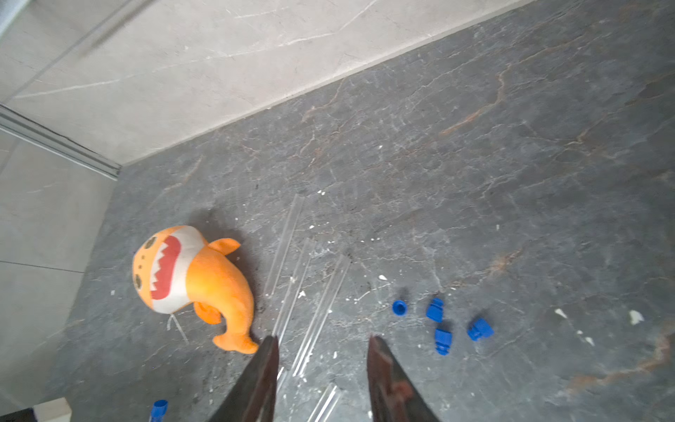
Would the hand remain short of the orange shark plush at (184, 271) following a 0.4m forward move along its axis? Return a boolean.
False

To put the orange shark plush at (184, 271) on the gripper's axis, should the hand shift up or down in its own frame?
It's down in the gripper's frame.

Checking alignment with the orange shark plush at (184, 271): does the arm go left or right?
Going by the photo, left.

